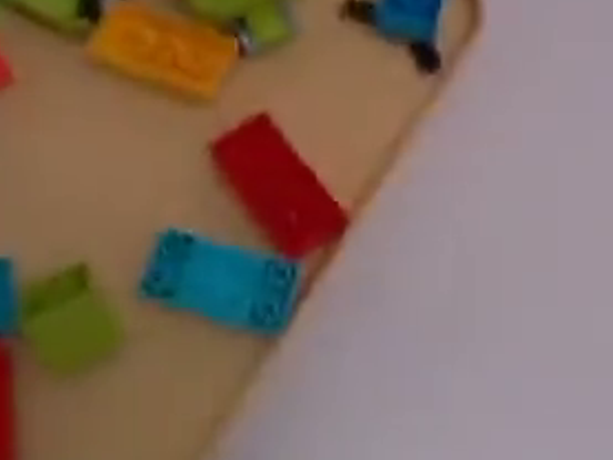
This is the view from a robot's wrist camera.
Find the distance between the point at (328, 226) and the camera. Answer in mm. 384mm.
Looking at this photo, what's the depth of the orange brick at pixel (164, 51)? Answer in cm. 41.3cm.
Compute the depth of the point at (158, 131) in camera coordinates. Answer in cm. 41.9cm.
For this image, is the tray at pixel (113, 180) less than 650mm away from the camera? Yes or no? Yes.
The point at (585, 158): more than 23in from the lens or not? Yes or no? No.
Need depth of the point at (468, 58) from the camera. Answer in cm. 43.9cm.
